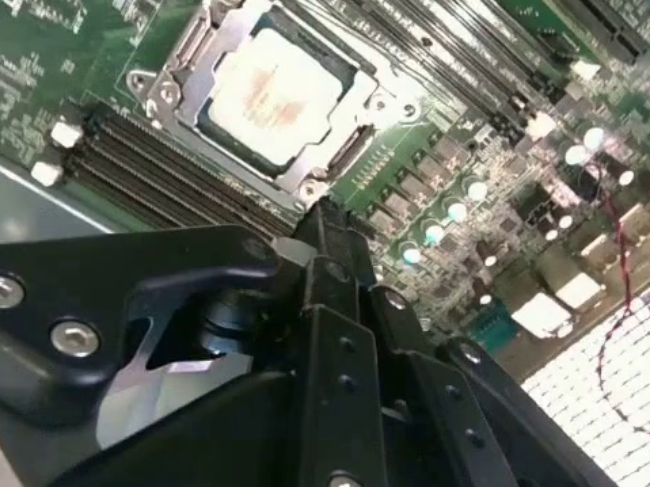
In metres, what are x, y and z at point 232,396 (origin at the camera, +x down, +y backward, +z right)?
(0.022, -0.077, -0.013)

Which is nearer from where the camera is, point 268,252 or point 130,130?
point 268,252

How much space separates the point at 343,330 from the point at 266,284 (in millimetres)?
21

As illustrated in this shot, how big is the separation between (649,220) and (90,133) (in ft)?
0.774

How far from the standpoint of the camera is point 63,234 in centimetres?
22.0

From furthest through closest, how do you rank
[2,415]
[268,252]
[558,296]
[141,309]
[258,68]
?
[558,296], [258,68], [268,252], [141,309], [2,415]

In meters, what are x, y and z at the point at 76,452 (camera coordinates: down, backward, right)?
(0.026, -0.065, -0.031)

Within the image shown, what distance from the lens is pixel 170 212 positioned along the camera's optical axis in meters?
0.240

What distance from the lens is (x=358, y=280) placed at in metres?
0.130

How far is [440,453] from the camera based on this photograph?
80mm

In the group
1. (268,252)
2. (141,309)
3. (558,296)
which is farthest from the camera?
(558,296)

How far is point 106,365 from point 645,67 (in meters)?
0.231

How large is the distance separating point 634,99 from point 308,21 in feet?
0.442

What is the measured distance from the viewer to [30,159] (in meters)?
0.227

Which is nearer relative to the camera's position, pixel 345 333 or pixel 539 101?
pixel 345 333

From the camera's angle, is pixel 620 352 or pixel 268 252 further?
pixel 620 352

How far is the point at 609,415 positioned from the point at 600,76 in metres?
0.132

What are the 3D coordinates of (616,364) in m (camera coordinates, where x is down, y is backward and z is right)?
(0.048, -0.219, 0.116)

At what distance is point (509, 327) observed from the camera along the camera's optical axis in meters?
0.269

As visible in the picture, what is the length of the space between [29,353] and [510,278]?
9.18 inches

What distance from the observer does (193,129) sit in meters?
0.219

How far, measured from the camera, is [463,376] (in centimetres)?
10.0

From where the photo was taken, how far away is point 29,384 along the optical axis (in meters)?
0.063
